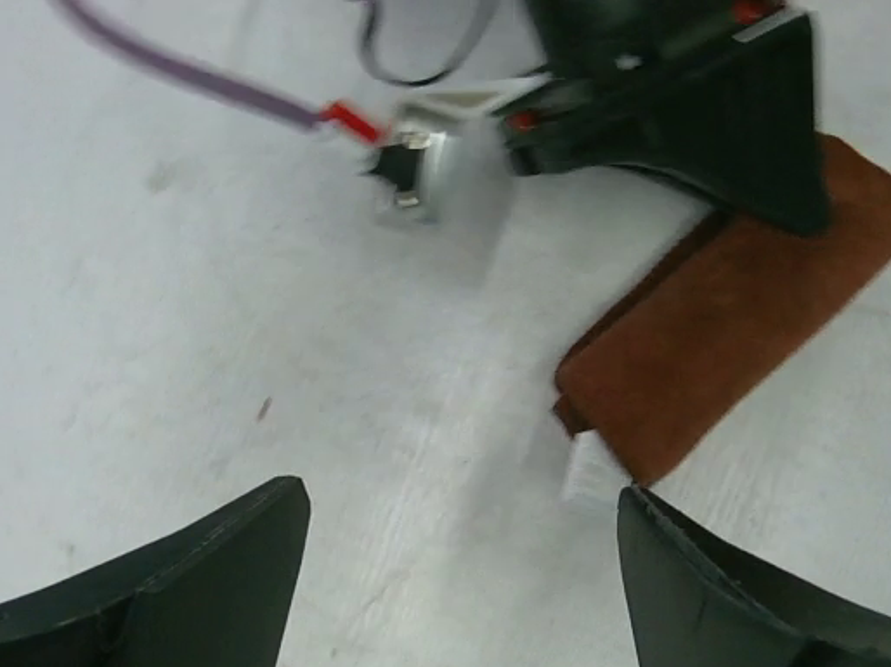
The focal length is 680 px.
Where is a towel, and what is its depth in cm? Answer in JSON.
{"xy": [739, 307], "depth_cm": 27.3}
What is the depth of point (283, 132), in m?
0.335
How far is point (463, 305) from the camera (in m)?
0.326
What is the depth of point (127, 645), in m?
0.078
